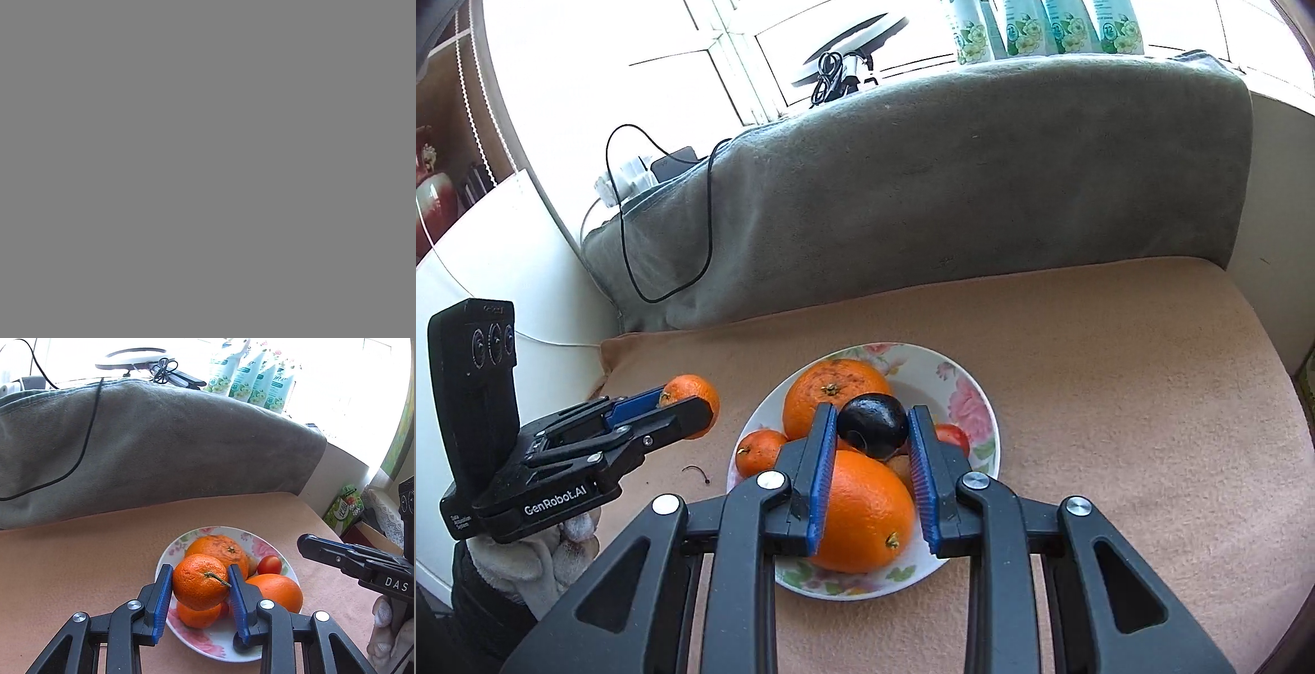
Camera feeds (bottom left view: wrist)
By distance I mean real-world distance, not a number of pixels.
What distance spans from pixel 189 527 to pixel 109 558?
5.01 inches

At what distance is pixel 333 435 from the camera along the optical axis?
155.7cm

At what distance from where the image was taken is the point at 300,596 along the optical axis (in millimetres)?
157

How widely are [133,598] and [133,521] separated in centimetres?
11.8

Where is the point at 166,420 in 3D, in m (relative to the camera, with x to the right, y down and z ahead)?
(-0.048, -0.104, 0.205)

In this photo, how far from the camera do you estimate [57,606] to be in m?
0.136

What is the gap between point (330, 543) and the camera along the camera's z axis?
5.50 inches

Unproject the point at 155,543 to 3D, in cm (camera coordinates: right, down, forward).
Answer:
(-7.0, 5.1, 24.5)

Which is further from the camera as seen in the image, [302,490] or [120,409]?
[302,490]

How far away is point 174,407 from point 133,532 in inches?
6.92

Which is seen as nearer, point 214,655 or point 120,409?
point 214,655

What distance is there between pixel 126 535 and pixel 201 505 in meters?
0.136

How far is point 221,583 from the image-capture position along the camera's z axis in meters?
0.103

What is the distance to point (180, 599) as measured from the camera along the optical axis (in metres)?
0.102

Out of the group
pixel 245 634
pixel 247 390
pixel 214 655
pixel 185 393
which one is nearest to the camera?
pixel 245 634

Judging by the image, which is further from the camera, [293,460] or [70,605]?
[293,460]

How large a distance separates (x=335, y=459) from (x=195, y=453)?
0.498 m

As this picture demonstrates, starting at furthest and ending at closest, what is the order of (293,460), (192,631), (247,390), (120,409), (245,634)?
(247,390)
(293,460)
(120,409)
(192,631)
(245,634)

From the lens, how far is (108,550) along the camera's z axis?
8.47 inches

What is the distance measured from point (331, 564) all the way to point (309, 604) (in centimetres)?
13.4

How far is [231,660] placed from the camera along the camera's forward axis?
0.122 metres

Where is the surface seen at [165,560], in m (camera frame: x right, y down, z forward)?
(-0.046, 0.061, 0.199)

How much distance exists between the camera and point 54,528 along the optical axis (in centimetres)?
20.8
